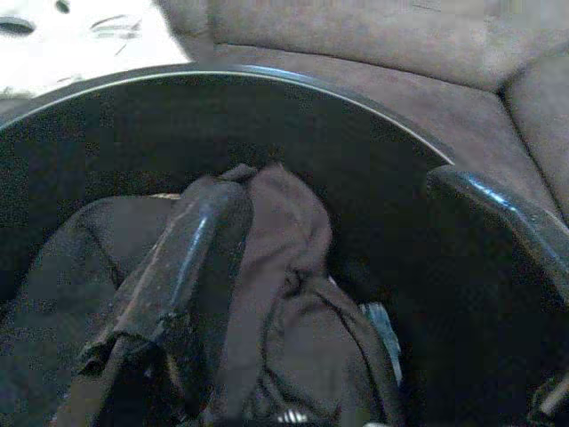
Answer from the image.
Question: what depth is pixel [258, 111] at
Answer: 25.5 cm

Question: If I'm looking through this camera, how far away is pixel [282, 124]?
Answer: 26.2 cm

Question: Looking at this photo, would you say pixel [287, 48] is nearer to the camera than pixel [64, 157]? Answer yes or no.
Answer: no

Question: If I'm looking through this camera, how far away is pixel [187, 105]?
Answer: 24.0 cm

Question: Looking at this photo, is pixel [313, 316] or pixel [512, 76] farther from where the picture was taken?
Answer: pixel [512, 76]

